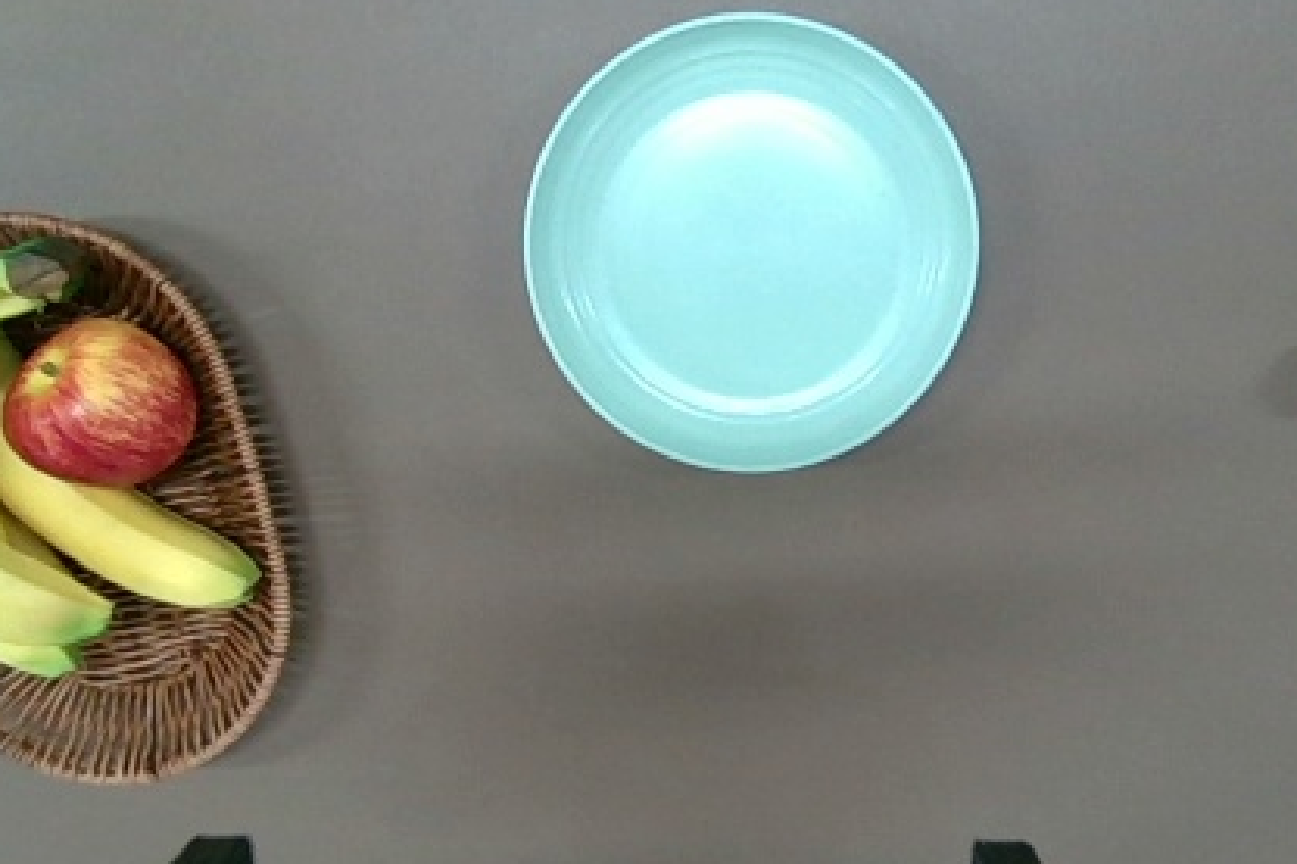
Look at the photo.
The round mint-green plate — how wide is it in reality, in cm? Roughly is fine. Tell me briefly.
20 centimeters
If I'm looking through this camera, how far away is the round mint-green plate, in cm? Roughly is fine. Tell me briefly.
The camera is 54 centimeters from the round mint-green plate.
